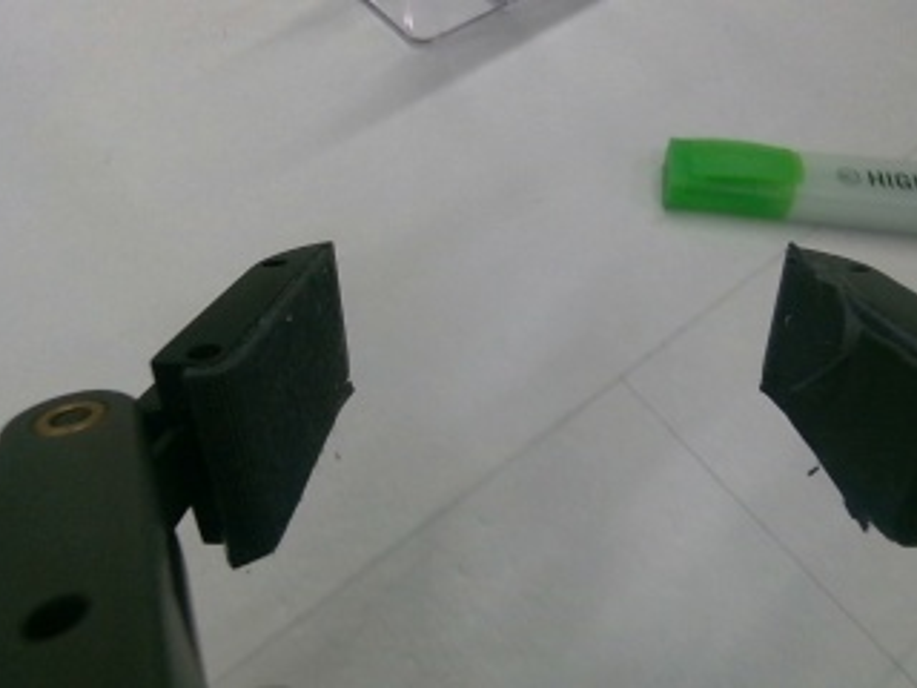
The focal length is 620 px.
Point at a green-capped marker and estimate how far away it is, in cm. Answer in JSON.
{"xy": [740, 179], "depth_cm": 19.3}
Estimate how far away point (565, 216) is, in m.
0.203
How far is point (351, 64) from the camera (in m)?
0.237
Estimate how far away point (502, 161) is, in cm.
21.3
